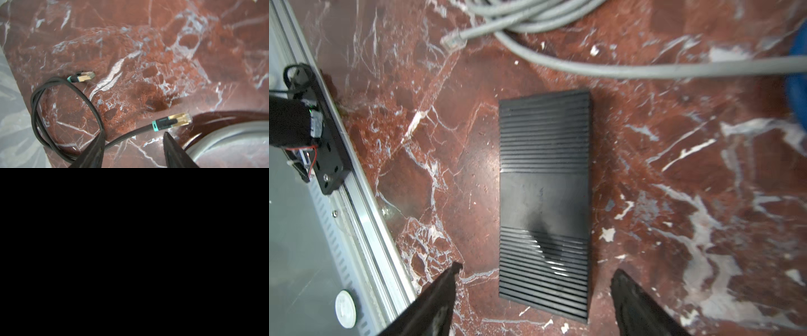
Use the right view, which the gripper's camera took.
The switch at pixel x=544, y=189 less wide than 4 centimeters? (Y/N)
N

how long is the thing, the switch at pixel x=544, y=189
13.7 centimeters

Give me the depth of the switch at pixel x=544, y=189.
12.9 centimeters

